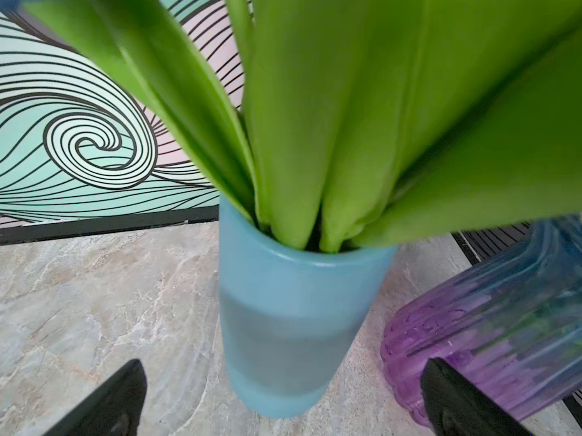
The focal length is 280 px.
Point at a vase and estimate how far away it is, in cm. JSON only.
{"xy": [549, 313], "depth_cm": 13.8}
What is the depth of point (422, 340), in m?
0.222
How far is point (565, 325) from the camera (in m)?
0.135
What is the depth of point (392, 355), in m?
0.256
